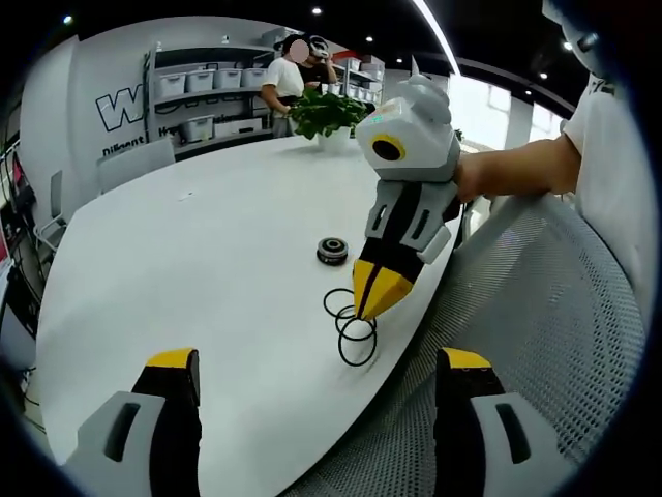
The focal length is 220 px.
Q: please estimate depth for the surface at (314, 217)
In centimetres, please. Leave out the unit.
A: 40.2
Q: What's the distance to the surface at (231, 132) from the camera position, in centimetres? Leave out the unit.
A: 211.7
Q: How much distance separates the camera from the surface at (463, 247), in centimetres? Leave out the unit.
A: 32.6
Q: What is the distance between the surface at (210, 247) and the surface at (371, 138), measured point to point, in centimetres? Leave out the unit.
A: 28.4
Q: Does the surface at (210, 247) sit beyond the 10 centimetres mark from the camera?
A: yep
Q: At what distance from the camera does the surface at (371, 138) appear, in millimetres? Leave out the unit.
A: 144
